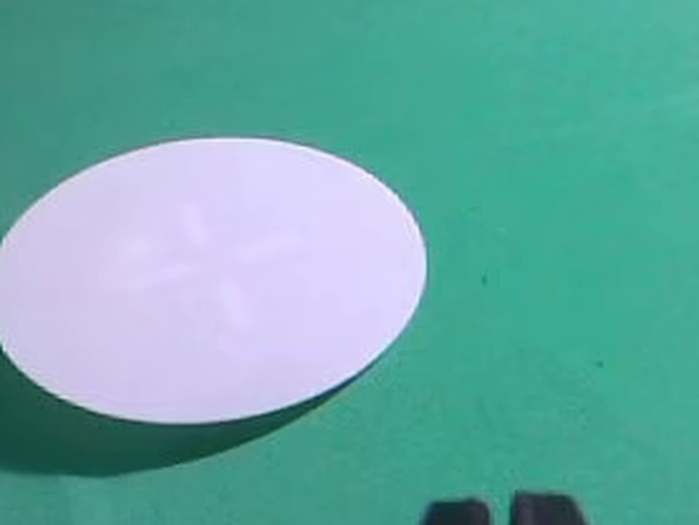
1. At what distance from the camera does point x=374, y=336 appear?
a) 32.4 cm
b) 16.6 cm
a)
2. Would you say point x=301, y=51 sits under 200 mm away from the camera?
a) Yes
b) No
b)
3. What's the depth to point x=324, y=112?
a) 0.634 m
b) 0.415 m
b)
